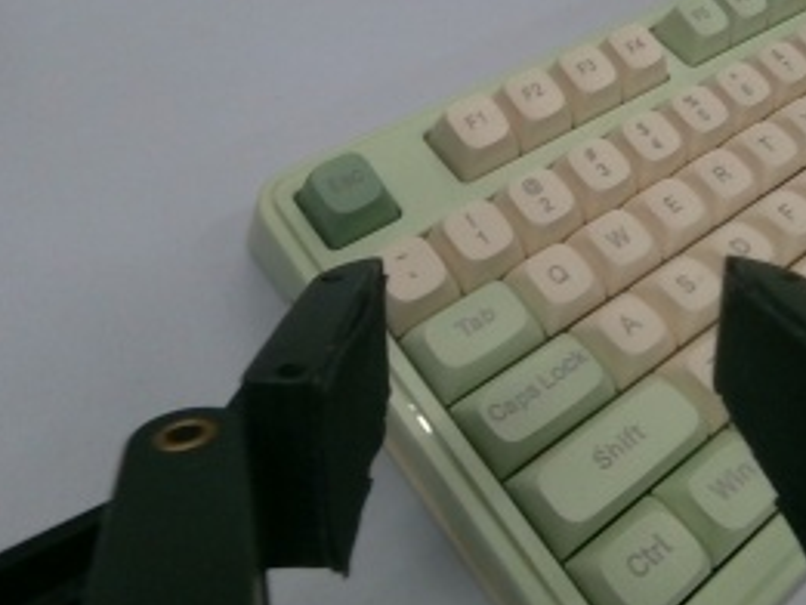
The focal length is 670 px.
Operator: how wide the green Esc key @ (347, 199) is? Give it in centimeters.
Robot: My estimate is 1.8cm.
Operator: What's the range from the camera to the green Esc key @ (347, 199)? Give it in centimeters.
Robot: About 15.4cm from the camera.
